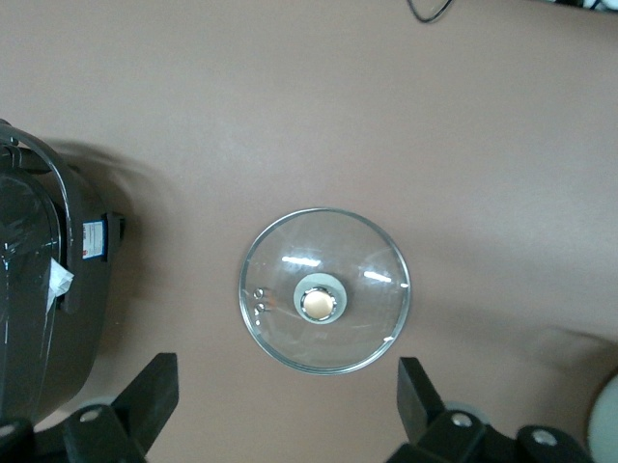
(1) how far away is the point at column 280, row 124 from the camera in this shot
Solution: ~51.4 centimeters
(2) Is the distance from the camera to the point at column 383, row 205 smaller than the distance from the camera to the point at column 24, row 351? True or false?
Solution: false
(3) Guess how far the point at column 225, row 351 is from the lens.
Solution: ~55.2 centimeters
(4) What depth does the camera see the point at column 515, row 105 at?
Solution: ~48.5 centimeters
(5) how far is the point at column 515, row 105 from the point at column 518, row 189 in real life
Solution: ~11.0 centimeters
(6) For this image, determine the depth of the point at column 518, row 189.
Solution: ~49.5 centimeters
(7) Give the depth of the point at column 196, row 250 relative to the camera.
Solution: ~54.1 centimeters
